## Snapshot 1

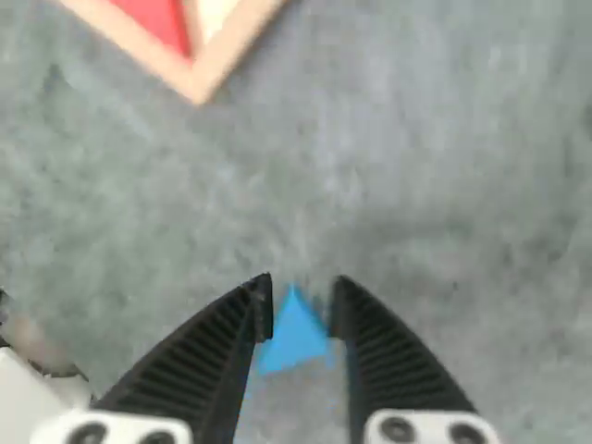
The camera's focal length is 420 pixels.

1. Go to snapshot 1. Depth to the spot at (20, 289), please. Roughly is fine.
Approximately 178 mm.
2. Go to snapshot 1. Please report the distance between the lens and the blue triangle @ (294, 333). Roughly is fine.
It's about 182 mm away.
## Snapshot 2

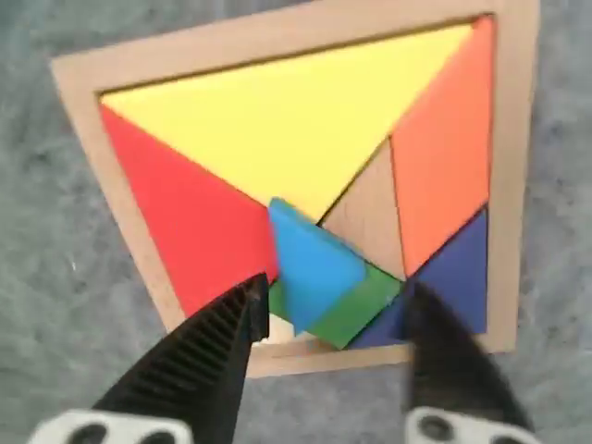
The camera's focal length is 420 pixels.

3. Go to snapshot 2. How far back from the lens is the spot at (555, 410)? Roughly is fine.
Its depth is about 205 mm.
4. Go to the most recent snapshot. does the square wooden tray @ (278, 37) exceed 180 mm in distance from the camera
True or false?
false
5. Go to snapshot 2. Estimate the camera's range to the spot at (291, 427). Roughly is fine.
That's 207 mm.
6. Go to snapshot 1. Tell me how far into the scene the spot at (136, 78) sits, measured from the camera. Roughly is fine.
Approximately 141 mm.
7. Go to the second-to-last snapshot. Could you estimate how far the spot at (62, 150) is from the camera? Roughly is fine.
About 152 mm from the camera.
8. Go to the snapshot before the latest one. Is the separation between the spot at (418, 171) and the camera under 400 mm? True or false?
true
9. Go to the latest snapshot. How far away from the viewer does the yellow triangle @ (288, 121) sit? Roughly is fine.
The yellow triangle @ (288, 121) sits about 123 mm away.
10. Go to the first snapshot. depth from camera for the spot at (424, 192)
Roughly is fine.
About 161 mm from the camera.
